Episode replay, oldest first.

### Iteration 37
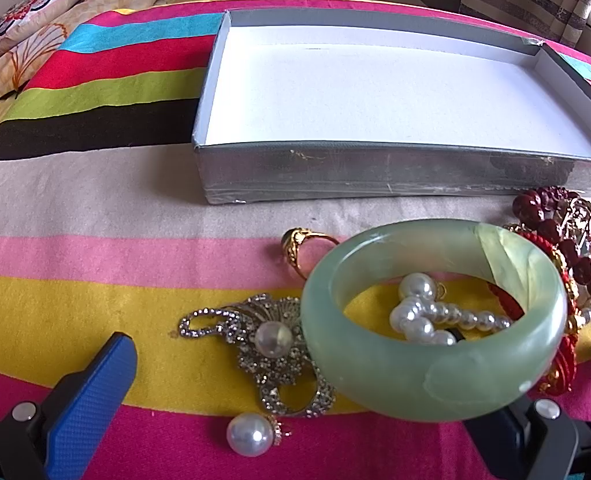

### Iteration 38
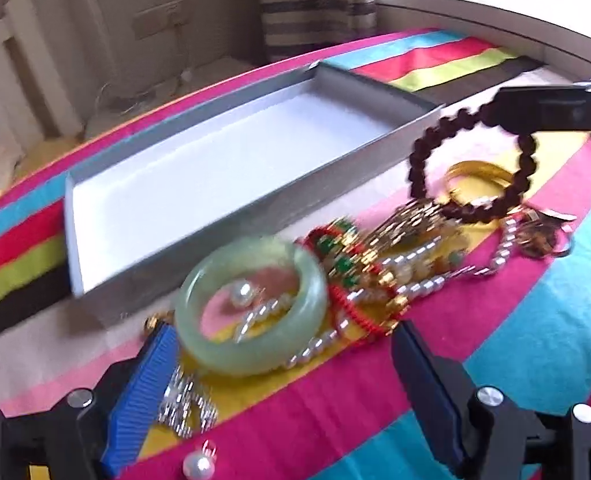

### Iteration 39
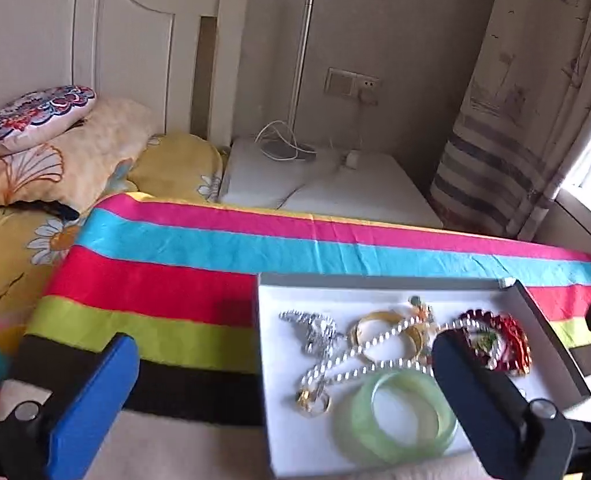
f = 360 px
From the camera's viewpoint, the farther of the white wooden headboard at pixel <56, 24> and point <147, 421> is the white wooden headboard at pixel <56, 24>.
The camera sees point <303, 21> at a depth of 33 inches.
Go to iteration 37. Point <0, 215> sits 6 inches from the camera.
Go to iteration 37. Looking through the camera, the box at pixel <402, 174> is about 6 inches away.
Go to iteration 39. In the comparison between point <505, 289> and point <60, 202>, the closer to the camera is point <505, 289>.
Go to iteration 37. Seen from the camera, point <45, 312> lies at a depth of 5 inches.
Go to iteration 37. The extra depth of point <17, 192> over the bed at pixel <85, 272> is 1 inch.
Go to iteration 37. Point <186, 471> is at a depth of 4 inches.
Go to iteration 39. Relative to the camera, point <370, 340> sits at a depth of 11 inches.
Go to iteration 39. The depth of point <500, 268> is 16 inches.
